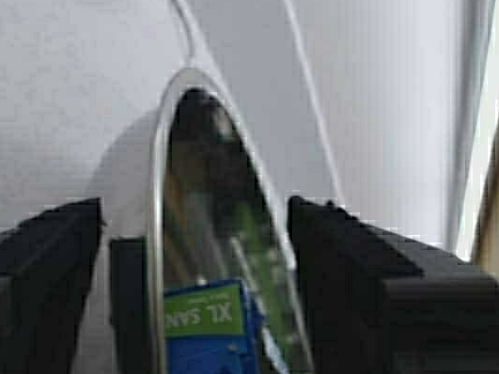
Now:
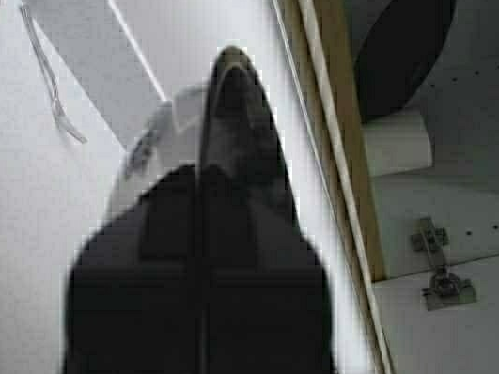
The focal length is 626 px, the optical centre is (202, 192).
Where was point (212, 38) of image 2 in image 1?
[382, 18]
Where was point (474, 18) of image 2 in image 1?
out of view
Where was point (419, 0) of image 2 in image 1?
out of view
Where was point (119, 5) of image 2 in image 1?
out of view
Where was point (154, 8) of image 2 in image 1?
out of view
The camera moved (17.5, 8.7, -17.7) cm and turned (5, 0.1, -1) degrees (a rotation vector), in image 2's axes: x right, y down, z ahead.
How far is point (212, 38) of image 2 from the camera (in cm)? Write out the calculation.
Same point in image 1: (382, 18)
Lens distortion: small
Corrected for the turn = (382, 18) rotated by (-5, -0.1, 1) degrees = (380, 79)
Disparity in x = 380 - 212 = 168 px
Pixels from centre = 380 - 202 = 178 px
Depth = (focal length × move right - pixels from centre × move ahead) / disparity = (626 × 17.5 - 178 × (-17.7)) / 168 = (10955 - (-3150.6)) / 168 = 14105.6 / 168 = 84.0 cm
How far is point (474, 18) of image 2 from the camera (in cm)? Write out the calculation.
Same point in image 1: out of view, so can't triangulate
Estimated depth ≈ 83.5 cm
